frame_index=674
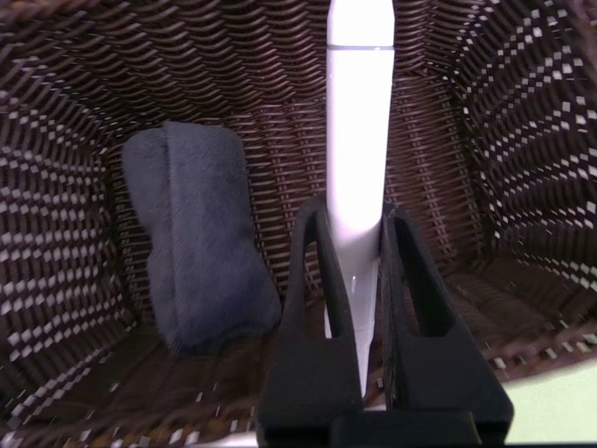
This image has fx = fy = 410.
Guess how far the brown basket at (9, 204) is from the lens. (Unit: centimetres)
21.2
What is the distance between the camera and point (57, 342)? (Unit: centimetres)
21.3
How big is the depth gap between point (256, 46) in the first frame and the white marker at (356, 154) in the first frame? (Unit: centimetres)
8.9
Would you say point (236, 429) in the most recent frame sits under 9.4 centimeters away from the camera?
nope
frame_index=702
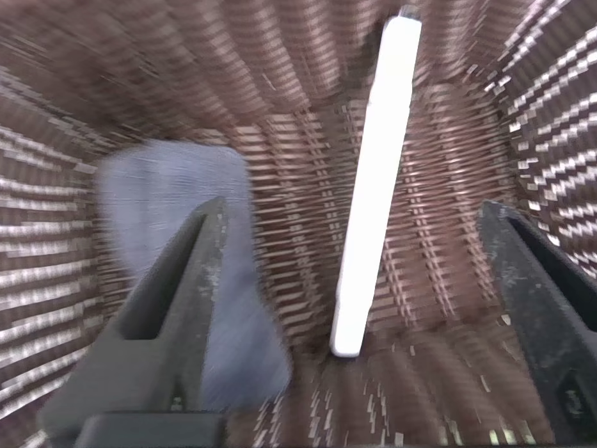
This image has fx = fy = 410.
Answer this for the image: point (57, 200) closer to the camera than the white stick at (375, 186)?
nope
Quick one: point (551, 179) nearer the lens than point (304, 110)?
yep
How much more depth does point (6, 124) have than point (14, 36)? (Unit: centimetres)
2.7
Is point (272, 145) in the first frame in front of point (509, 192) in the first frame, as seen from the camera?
nope
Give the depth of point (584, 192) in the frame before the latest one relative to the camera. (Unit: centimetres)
17.6
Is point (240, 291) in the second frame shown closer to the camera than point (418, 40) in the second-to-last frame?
yep
